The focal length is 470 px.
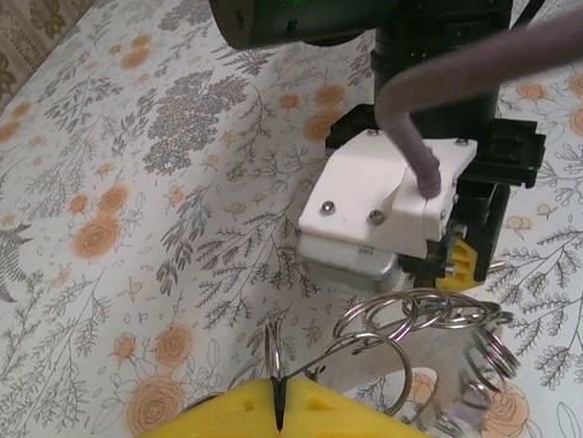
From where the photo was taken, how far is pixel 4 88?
641 mm

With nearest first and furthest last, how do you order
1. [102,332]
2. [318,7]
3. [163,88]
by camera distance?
[318,7] < [102,332] < [163,88]

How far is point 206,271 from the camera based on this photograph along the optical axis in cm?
34.6

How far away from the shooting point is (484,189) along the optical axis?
8.43 inches

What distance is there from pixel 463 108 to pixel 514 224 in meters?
0.13

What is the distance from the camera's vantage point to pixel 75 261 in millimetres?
388

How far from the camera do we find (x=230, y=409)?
0.251 feet

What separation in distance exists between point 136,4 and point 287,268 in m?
0.55

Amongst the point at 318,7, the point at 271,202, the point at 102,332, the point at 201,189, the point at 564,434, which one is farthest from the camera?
the point at 201,189

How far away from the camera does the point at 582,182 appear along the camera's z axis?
0.31 m

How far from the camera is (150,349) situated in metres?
0.32

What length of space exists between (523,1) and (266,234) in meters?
0.33

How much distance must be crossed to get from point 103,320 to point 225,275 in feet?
0.32

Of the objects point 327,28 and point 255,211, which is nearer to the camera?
point 327,28

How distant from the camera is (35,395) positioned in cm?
31.7

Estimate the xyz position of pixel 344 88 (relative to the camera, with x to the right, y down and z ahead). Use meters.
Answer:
(0.048, -0.119, 0.437)

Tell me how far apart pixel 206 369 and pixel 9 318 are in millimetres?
189

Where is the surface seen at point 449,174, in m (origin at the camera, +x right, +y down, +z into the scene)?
(0.056, -0.016, 0.171)

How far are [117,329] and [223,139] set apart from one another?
0.20 m

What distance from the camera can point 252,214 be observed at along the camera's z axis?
37.0 cm

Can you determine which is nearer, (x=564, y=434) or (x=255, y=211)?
(x=564, y=434)

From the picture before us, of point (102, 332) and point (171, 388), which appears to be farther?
point (102, 332)

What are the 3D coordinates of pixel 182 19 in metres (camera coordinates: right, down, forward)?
(-0.143, -0.259, 0.612)
